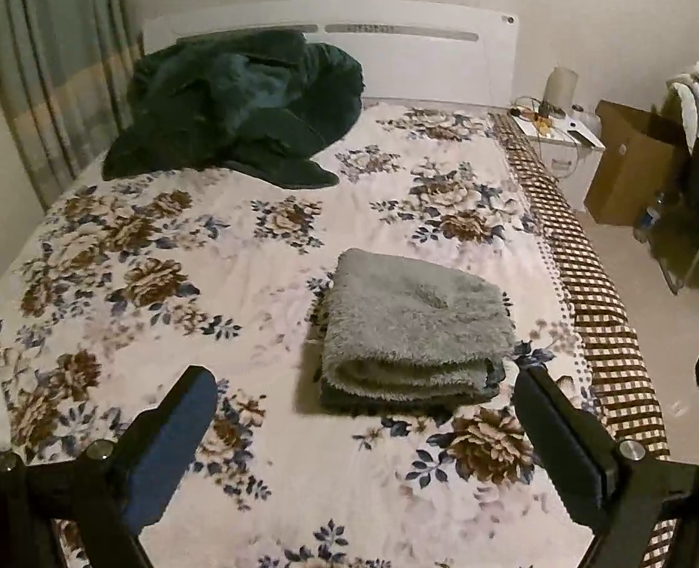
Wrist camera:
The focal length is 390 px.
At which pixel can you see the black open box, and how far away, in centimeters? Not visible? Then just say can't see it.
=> can't see it
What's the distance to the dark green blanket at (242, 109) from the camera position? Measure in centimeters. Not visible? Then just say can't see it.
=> 107.5
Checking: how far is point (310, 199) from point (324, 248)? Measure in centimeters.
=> 20.8
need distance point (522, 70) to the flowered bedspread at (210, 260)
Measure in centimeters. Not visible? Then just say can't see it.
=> 156.4
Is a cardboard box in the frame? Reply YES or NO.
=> YES
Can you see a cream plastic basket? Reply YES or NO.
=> NO
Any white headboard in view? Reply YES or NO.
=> YES
